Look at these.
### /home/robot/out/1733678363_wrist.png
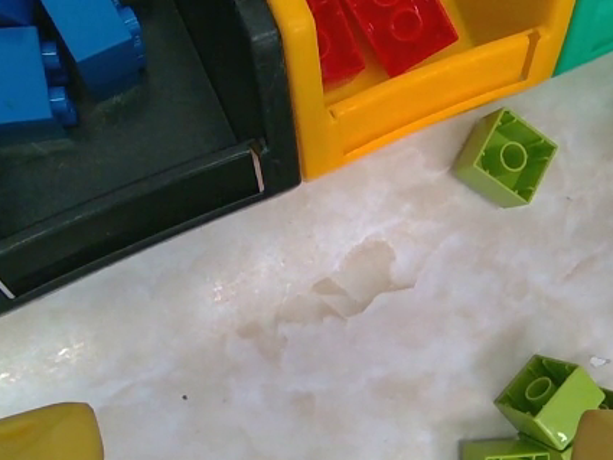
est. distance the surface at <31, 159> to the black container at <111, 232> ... 55mm.
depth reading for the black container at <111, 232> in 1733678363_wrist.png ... 192mm.
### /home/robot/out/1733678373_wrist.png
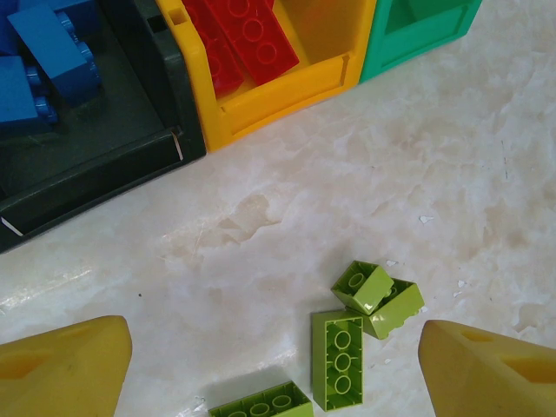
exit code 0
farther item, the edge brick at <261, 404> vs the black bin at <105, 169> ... The edge brick.
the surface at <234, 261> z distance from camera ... 239mm.
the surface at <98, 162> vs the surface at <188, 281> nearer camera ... The surface at <98, 162>.
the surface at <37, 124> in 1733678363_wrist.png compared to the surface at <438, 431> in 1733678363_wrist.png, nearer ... The surface at <37, 124> in 1733678363_wrist.png.
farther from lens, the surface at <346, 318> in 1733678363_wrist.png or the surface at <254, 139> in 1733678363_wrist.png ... The surface at <346, 318> in 1733678363_wrist.png.
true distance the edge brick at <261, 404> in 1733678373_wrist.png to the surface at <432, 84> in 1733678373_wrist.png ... 299mm.
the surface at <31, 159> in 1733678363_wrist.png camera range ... 219mm.
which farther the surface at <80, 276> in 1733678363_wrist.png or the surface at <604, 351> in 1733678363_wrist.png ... The surface at <604, 351> in 1733678363_wrist.png.
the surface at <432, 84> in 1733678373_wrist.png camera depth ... 307mm.
